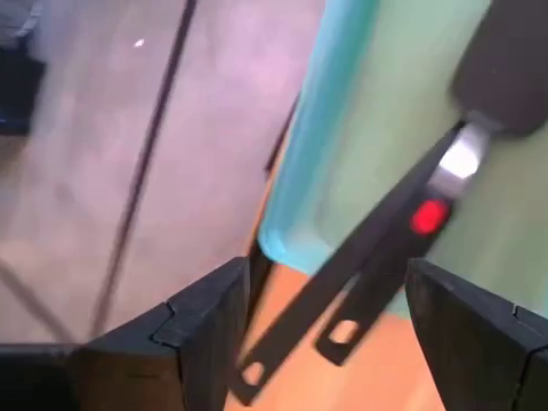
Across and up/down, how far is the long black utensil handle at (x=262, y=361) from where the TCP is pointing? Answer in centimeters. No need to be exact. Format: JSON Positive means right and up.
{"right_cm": -3, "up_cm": -12}
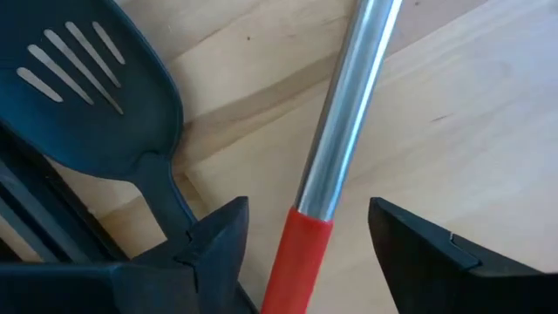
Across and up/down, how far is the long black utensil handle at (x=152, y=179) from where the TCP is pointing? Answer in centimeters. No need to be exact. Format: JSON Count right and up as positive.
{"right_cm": -7, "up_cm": 0}
